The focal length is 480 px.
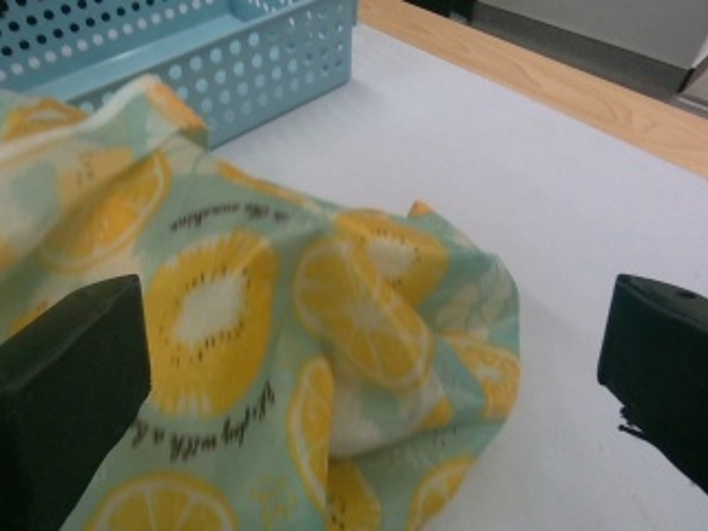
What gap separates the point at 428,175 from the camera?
329 mm

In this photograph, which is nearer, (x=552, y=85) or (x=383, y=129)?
(x=383, y=129)

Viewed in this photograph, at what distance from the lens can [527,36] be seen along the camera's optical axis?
66.53 inches

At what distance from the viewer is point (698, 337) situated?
0.074 meters

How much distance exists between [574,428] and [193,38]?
1.522 ft

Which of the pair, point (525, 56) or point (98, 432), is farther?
point (525, 56)

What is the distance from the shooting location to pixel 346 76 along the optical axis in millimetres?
401

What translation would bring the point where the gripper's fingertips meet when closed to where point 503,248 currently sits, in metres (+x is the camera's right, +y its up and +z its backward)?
(0.084, 0.016, -0.175)

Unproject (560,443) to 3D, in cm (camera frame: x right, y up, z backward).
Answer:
(9.1, -7.9, -21.7)

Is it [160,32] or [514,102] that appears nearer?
[514,102]

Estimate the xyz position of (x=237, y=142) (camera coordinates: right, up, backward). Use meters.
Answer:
(-0.088, 0.093, -0.360)

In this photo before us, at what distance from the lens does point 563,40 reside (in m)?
1.607

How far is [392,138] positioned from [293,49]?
9.6 cm

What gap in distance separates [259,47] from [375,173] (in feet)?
0.383

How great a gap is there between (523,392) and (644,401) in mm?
155

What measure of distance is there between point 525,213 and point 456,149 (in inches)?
2.87

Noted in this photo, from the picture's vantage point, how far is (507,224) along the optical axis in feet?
0.983

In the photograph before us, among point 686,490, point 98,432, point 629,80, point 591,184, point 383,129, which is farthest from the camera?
point 629,80

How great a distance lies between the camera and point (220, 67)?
315 mm

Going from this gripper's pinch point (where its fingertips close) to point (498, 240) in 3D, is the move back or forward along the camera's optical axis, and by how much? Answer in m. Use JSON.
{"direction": "forward", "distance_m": 0.179}

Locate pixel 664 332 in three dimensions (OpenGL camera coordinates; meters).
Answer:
(0.050, -0.011, -0.080)

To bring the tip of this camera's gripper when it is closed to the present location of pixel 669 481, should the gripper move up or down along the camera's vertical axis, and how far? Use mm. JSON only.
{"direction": "down", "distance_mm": 83}

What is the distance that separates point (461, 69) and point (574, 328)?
10.01 inches

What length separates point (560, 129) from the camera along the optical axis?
35.3 centimetres

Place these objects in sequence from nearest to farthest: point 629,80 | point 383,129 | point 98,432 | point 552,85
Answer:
point 98,432
point 383,129
point 552,85
point 629,80

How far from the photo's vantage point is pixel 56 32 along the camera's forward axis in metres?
0.406

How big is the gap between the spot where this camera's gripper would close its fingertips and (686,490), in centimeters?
18.3
